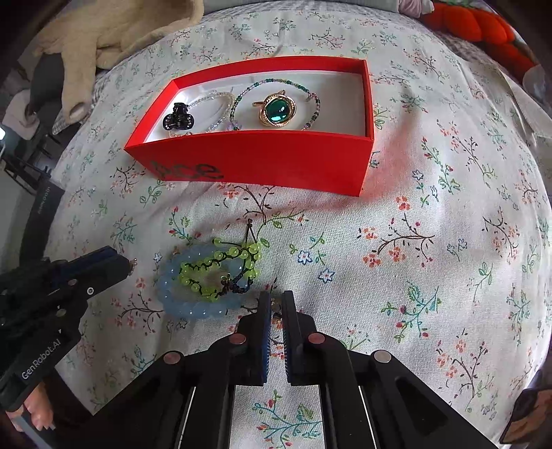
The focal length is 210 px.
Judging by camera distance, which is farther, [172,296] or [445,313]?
[172,296]

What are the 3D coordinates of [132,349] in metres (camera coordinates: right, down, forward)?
(-0.122, 0.090, 0.133)

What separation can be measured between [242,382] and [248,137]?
110mm

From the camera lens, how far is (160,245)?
0.517ft

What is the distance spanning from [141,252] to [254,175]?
0.389ft

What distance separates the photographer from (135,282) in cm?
15.4

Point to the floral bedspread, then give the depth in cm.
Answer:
[431, 276], 11.3 cm

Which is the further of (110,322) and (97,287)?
(110,322)

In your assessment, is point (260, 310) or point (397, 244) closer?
point (260, 310)

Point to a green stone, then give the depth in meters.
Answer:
(277,110), 0.109 meters

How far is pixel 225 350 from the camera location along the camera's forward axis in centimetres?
7.1

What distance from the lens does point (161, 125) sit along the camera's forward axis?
0.147 metres

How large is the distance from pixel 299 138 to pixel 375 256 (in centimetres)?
8.5

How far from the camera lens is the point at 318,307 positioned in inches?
4.81

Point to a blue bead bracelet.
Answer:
(193, 305)

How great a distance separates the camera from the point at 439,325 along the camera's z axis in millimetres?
105

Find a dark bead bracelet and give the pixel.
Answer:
(312, 103)

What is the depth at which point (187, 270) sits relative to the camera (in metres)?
0.141

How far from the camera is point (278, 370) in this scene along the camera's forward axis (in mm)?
112

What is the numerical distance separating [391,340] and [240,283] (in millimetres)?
101

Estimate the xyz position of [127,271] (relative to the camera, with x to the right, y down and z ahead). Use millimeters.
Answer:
(-107, 21, 124)

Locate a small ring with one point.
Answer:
(275, 305)
